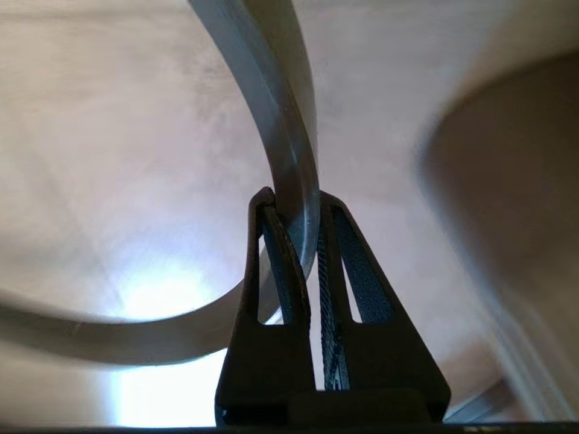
Taking depth into account, the point at (64, 50) and the point at (396, 252) are 261 mm apart.
The range offset of the point at (66, 193) beyond the point at (64, 50) is 52 mm.
Measured in 3D, the distance from the point at (212, 79) to the point at (108, 214) is 99 mm.
When the point at (552, 246) and the point at (396, 252) are compared by camera distance, the farther is the point at (396, 252).
The point at (552, 246) and the point at (518, 215) sit about 17 mm from each other.
The camera sees the point at (108, 214) at a depth of 208 mm.
